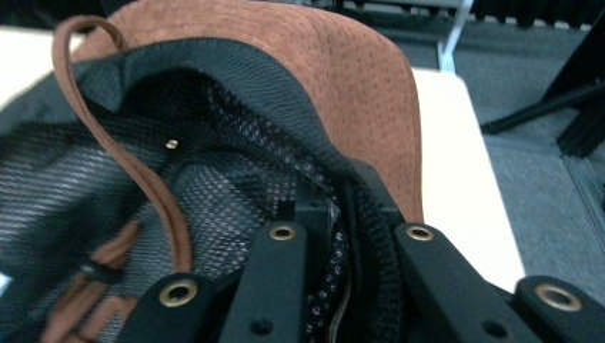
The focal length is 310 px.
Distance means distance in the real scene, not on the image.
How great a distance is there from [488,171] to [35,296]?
13.12 inches

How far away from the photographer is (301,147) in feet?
0.312

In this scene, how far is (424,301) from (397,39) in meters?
1.822

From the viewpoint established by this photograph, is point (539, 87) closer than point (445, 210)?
No

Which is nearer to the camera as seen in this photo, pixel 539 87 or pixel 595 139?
pixel 595 139

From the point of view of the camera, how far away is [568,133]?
3.620 feet

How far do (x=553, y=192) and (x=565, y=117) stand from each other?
1.435 ft

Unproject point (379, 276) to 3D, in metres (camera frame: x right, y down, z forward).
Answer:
(0.019, 0.025, 0.074)

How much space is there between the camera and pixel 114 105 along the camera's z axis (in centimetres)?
14.1

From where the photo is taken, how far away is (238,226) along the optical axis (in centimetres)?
12.9

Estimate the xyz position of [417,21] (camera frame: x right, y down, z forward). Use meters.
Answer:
(0.668, -0.861, 1.784)

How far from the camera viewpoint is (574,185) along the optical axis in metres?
1.045

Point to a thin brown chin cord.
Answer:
(135, 165)

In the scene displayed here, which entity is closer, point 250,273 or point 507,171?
point 250,273

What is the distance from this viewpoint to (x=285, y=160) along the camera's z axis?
111 millimetres

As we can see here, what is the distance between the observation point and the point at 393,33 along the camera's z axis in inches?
66.97

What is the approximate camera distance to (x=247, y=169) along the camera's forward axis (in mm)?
136

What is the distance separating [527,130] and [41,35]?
1470 millimetres
